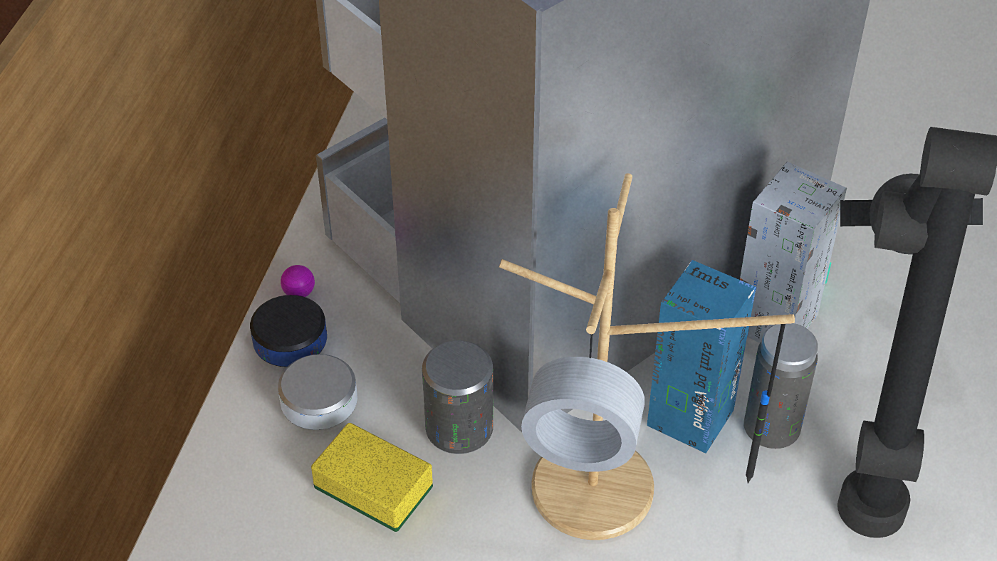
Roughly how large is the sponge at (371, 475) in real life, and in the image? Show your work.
True size ~ 11.6 cm
Edge pixels: (324, 450), (420, 502)
Apparent size = sqrt((420 - 324)**2 + (502 - 450)**2) = 109 px
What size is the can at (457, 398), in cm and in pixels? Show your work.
True size ~ 12.5 cm
Edge pixels: (456, 340), (459, 453)
Apparent size = sqrt((459 - 456)**2 + (453 - 340)**2) = 113 px
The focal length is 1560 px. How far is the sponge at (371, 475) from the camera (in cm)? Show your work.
Distance from the camera = focal length * true size / apparent size = 1560 * 11.6 / 109 = 166.0 cm
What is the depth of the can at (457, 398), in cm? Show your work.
Distance from the camera = focal length * true size / apparent size = 1560 * 12.5 / 113 = 172.6 cm
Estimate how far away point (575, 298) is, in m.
1.584
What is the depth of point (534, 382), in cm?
137.4
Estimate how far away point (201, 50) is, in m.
1.964
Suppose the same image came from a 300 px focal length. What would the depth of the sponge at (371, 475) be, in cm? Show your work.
Distance from the camera = focal length * true size / apparent size = 300 * 11.6 / 109 = 31.9 cm
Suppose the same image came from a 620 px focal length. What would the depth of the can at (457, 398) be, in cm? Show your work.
Distance from the camera = focal length * true size / apparent size = 620 * 12.5 / 113 = 68.6 cm
